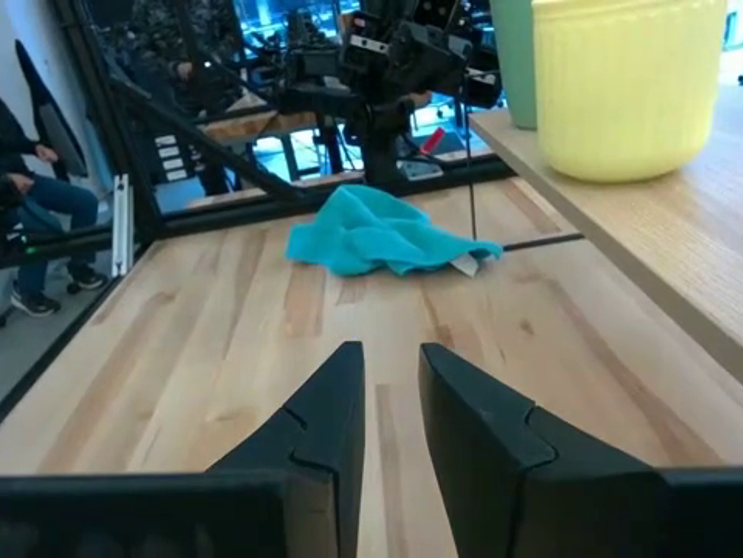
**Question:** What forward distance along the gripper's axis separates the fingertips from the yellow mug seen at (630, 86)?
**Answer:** about 148 mm

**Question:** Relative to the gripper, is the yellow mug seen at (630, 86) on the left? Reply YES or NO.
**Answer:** NO

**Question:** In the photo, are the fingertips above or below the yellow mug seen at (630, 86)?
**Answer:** below

